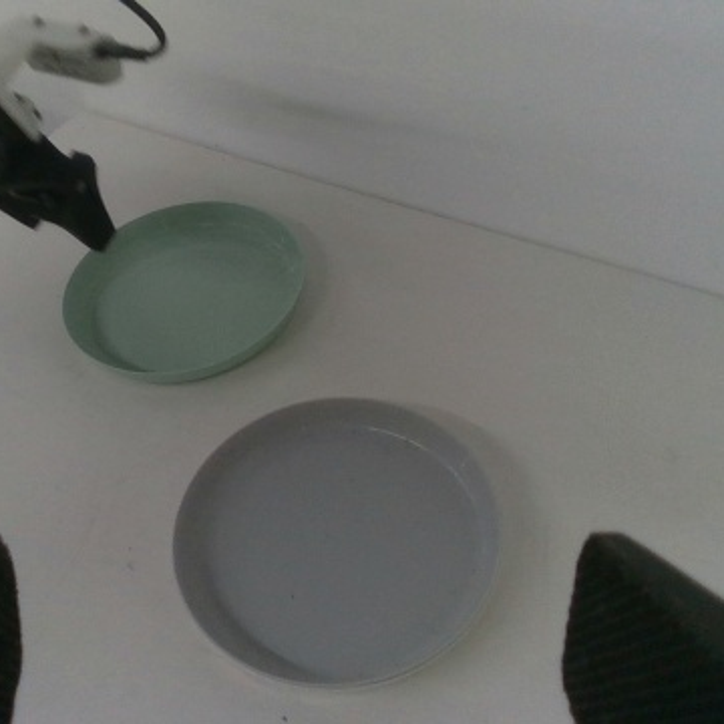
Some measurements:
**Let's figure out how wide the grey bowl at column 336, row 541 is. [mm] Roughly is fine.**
182 millimeters

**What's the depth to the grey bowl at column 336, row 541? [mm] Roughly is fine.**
522 millimeters

